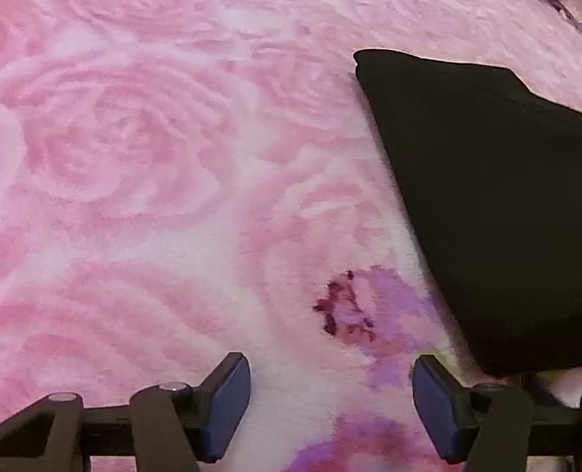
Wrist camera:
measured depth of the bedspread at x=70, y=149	19.6 cm
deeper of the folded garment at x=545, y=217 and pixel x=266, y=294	the folded garment at x=545, y=217
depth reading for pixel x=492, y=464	6.9 cm
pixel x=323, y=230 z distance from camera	21.1 cm
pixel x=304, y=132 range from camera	25.6 cm
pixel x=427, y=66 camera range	31.5 cm
